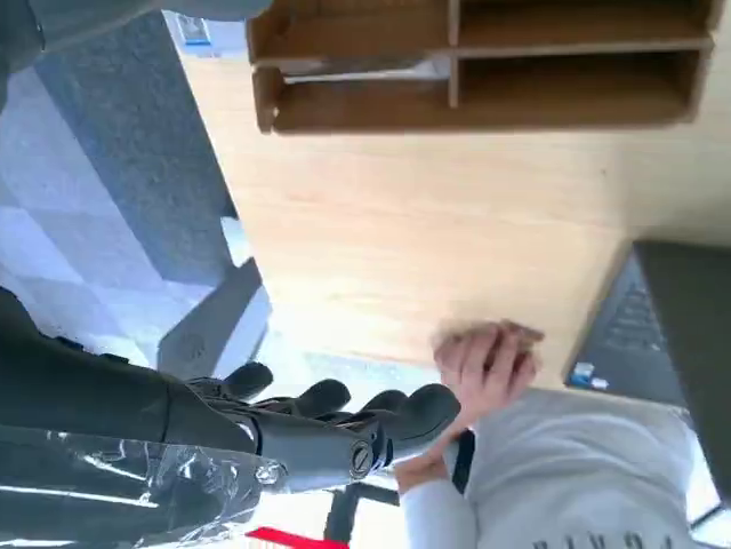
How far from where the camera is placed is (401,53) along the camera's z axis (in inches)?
8.99

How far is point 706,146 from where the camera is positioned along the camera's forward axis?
1.156 ft

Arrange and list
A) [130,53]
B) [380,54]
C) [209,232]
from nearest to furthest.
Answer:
[380,54]
[130,53]
[209,232]

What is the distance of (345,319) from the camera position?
0.646m

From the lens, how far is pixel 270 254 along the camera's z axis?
0.571 meters

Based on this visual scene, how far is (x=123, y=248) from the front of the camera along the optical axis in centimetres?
194.1

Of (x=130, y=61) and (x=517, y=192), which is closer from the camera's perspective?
(x=517, y=192)

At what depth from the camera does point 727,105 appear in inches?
12.92

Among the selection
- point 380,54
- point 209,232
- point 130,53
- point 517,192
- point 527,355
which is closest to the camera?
point 380,54

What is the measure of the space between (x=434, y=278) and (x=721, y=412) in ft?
0.959

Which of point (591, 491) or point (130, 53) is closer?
point (591, 491)

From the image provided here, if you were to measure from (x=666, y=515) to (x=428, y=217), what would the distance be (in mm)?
599

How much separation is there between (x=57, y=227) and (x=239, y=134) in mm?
1905

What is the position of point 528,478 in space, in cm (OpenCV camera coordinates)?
(24.4, 30.9, 76.4)

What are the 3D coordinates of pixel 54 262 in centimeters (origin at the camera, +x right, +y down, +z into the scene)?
(-144.8, -5.6, 217.0)

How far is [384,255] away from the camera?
0.525m

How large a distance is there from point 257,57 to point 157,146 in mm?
1382

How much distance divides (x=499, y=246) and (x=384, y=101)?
10.01 inches

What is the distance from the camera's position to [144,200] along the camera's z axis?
5.512 ft

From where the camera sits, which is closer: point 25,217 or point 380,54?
point 380,54

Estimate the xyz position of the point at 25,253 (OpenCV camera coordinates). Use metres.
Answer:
(-1.595, -0.100, 2.175)

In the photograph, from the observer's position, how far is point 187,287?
2.056 metres

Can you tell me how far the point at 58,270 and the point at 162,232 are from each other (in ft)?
2.749
